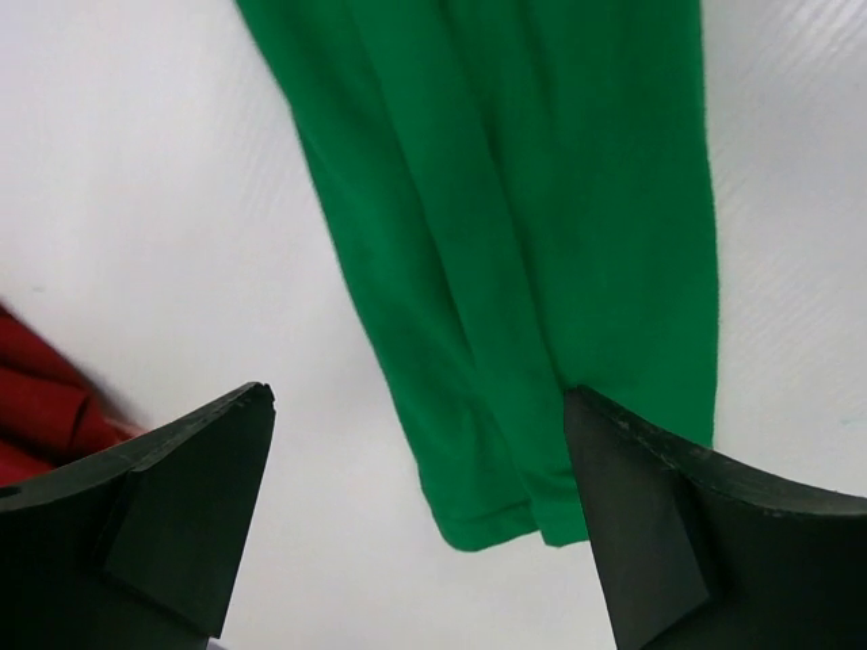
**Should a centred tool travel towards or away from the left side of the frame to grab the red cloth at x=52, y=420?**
towards

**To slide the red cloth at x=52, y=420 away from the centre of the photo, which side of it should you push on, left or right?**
right

